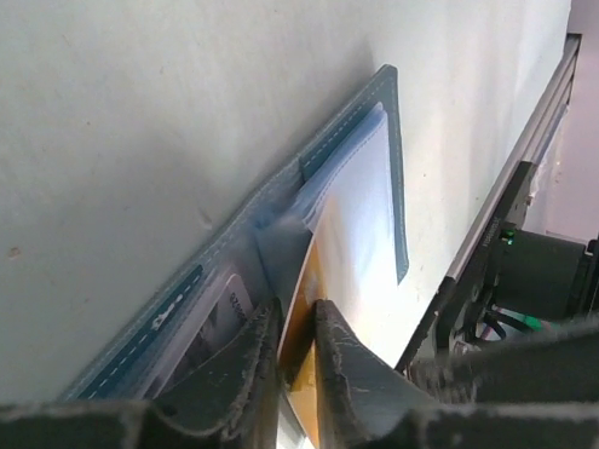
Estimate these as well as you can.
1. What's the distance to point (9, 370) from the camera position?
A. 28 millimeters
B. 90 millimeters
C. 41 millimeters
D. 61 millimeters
B
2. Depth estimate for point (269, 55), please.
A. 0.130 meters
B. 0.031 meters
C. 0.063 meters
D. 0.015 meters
A
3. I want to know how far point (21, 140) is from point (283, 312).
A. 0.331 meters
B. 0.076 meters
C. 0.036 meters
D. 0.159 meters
B
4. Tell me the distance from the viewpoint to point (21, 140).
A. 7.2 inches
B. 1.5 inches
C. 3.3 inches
C
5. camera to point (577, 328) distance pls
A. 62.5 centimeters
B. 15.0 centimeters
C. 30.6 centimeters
B
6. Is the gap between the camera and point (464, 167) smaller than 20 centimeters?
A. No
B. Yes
A
